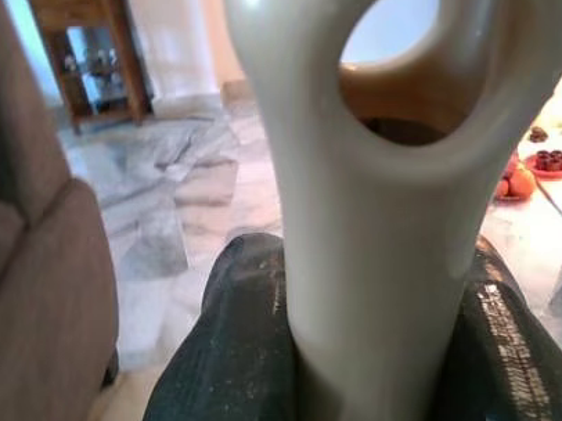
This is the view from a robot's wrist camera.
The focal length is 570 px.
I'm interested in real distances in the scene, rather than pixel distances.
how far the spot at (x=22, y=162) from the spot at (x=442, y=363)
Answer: 918 millimetres
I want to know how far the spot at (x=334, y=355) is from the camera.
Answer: 65 millimetres
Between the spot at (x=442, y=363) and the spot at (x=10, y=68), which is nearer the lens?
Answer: the spot at (x=442, y=363)
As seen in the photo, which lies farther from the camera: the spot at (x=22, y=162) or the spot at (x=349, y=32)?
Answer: the spot at (x=22, y=162)
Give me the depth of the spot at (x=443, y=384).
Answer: 72 millimetres
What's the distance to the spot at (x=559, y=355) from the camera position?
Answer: 69 millimetres
